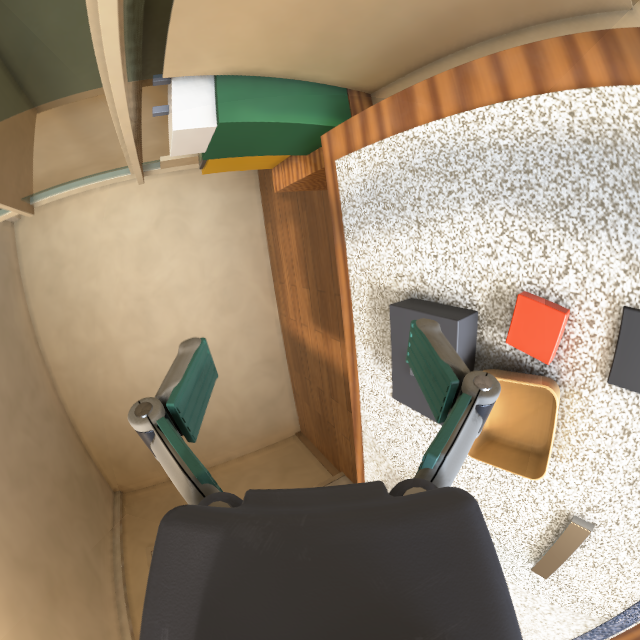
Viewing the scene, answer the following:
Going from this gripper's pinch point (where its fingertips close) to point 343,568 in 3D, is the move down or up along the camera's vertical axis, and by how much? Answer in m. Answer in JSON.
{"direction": "down", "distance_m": 0.029}

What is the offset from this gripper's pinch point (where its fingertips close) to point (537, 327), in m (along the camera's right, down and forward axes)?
(0.230, -0.006, 0.101)

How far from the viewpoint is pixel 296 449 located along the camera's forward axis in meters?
3.370

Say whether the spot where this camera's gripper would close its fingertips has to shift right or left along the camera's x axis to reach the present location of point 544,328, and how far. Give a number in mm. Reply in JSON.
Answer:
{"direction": "right", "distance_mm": 234}

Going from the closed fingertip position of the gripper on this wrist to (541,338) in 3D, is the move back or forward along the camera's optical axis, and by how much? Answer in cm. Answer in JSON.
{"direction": "forward", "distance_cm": 9.9}

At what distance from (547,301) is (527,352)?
0.195 feet

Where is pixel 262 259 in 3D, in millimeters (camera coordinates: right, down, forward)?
(-617, -649, 2988)

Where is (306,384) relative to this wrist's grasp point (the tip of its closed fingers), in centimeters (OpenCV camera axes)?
(-14.0, 67.9, 288.8)

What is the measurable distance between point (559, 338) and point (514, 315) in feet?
0.189

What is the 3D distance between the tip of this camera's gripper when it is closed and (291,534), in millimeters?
97

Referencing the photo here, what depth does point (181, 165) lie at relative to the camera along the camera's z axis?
0.920m

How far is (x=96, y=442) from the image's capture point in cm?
232.8

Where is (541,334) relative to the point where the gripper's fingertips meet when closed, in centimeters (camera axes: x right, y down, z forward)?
(23.3, 0.1, 9.8)

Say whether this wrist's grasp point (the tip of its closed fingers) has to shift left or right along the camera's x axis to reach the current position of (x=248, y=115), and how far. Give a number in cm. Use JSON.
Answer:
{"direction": "left", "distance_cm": 13.8}

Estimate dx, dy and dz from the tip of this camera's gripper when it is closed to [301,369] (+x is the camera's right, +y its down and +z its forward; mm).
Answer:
(-193, 516, 2898)

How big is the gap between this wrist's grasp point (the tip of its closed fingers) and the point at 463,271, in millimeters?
279

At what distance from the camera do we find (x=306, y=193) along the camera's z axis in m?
2.022

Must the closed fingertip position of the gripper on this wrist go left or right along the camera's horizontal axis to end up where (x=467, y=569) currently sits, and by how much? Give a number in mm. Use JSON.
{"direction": "right", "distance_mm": 31}

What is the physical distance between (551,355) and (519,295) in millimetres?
73

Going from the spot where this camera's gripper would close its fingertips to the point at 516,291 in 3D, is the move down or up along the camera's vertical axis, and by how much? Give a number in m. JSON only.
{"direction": "up", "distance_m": 0.046}
